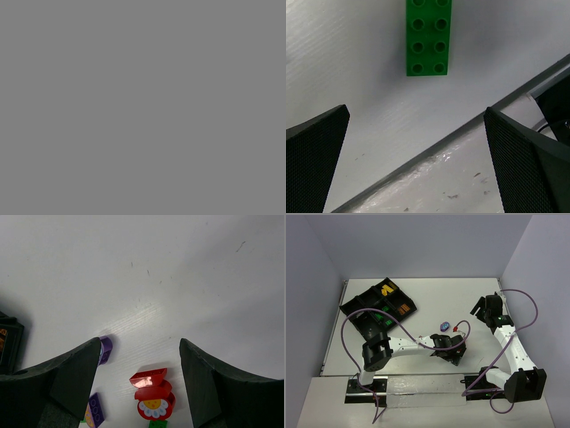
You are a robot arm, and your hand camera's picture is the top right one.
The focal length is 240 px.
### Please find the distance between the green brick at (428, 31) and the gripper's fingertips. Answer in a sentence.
The straight-line distance between the gripper tips and the green brick at (428, 31) is 56mm.

